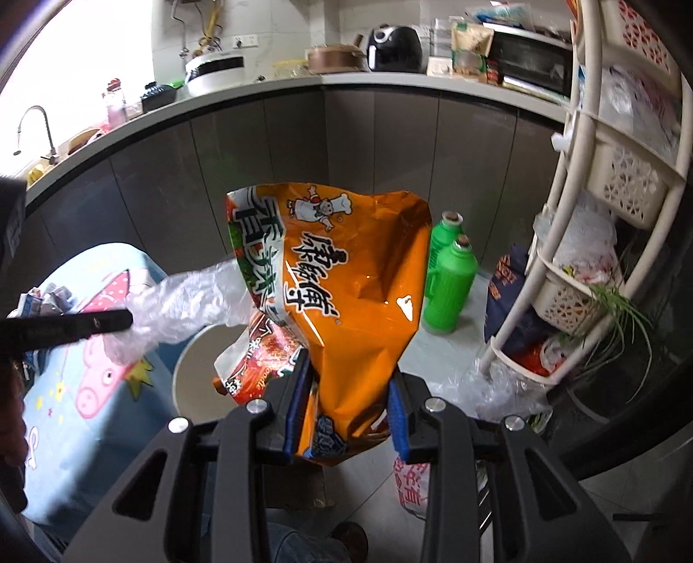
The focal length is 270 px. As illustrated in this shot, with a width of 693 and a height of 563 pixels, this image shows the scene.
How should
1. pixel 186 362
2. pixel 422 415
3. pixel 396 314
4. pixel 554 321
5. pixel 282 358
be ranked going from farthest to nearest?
1. pixel 554 321
2. pixel 186 362
3. pixel 282 358
4. pixel 396 314
5. pixel 422 415

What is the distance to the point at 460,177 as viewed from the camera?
906 mm

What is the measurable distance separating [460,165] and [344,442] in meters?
1.036

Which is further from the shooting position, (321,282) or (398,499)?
(398,499)

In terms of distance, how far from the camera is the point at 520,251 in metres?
0.628

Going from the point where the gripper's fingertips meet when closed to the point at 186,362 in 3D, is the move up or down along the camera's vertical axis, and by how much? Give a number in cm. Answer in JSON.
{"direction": "down", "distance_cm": 6.8}

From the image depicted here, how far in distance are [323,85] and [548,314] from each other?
1.348 meters

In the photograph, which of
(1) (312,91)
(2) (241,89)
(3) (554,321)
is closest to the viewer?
(3) (554,321)

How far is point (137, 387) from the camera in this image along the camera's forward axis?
20.0 centimetres

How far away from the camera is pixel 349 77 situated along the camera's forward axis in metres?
0.924

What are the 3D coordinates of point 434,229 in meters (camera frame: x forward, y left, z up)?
(0.852, -0.293, 0.199)

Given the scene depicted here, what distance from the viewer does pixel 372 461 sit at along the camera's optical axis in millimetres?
600

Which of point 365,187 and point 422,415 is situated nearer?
point 422,415

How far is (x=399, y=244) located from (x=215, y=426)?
0.336ft

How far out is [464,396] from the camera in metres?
0.570

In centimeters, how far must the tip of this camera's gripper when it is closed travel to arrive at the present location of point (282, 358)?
3.6

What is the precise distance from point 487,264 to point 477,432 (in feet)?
3.721

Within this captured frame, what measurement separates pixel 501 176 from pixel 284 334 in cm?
97.0

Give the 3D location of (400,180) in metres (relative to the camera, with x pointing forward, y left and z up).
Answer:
(1.116, -0.238, 0.489)

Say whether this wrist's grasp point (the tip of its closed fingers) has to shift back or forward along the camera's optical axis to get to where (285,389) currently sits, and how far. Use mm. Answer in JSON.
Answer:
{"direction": "back", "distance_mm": 40}

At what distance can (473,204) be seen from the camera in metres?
0.936

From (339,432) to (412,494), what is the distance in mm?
588

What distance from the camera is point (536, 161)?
25.77 inches

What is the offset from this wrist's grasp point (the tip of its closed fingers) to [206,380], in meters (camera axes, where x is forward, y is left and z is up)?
(0.230, 0.225, -0.109)

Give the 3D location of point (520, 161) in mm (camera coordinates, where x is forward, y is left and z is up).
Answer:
(697, -595, 439)

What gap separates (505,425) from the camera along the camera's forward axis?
0.062 m

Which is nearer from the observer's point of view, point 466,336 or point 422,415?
point 422,415
